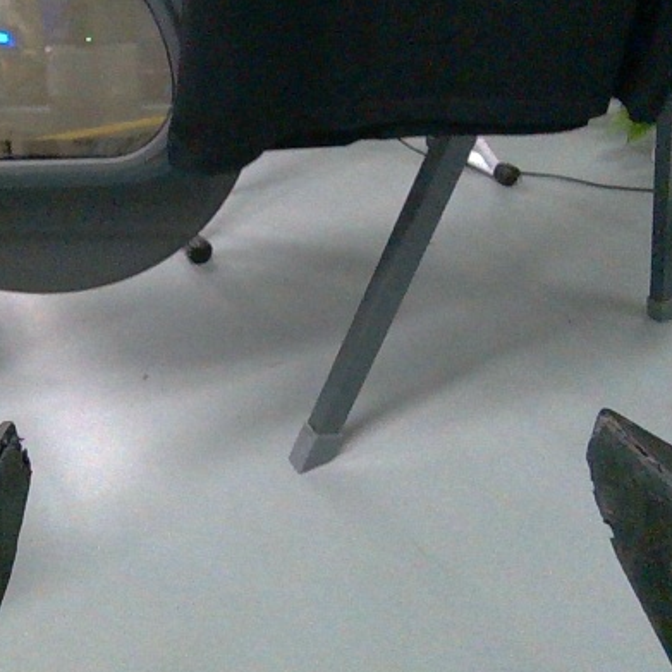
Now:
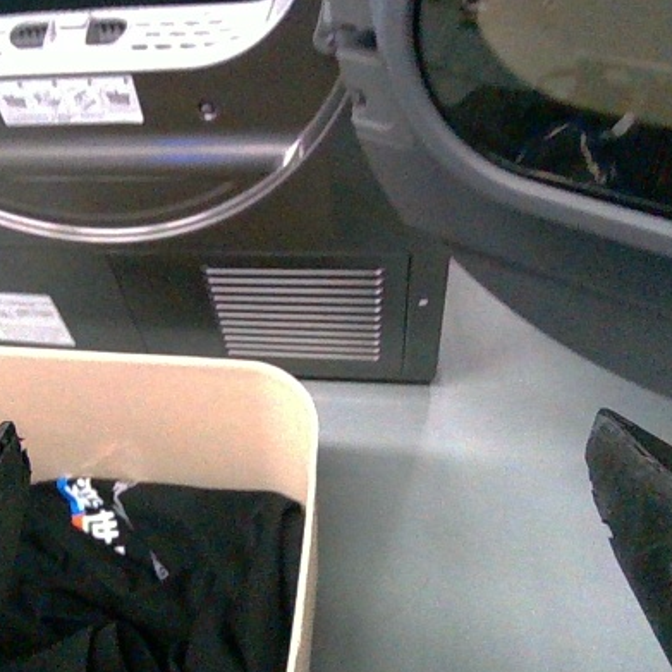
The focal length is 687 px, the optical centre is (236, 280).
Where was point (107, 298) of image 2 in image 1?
hidden
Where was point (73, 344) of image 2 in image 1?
out of view
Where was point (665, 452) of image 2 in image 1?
on the gripper
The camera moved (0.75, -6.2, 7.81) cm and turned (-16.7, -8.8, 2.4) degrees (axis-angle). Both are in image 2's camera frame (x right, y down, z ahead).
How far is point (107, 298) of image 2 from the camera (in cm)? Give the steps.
Match in image 1: hidden, so can't triangulate
Depth by eye ≈ 64.3 cm
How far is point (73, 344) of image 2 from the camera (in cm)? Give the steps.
Match in image 1: out of view, so can't triangulate
Depth by eye ≈ 71.1 cm
